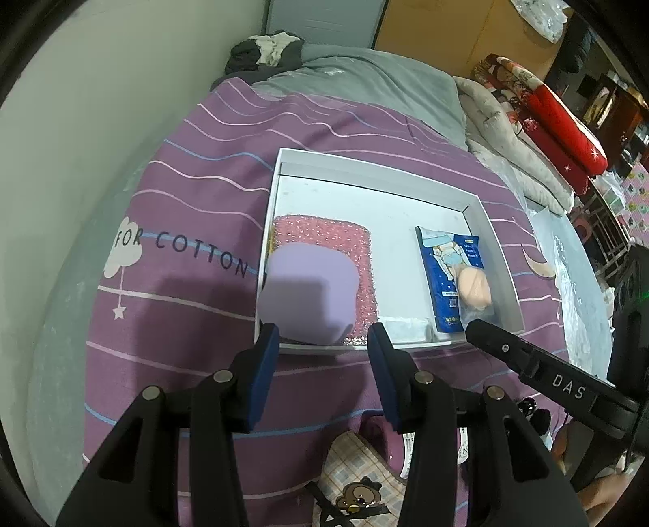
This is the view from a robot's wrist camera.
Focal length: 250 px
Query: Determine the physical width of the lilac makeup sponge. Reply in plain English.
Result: It measures about 2.3 inches.
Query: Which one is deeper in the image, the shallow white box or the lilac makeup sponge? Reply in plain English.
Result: Looks like the shallow white box.
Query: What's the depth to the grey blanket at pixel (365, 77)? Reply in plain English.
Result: It's about 19.1 inches away.
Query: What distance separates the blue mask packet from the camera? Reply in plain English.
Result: 9.5 inches, roughly.
